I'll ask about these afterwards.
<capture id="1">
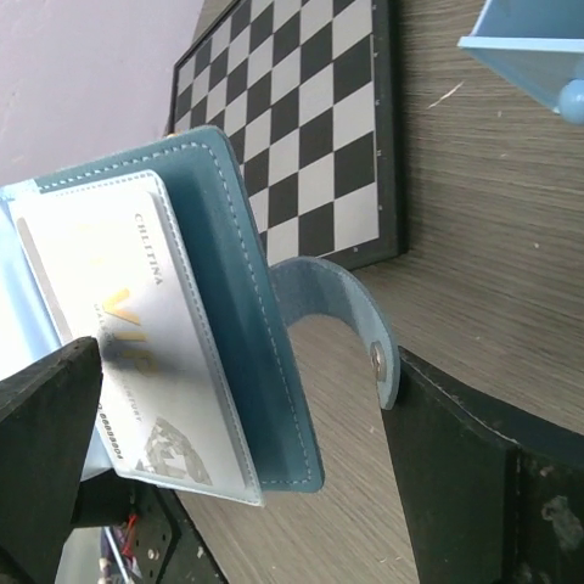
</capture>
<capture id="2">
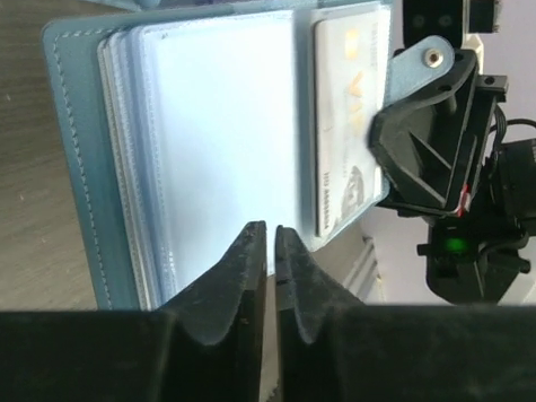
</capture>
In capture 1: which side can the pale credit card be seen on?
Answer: left
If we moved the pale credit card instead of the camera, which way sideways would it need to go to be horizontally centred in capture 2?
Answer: left
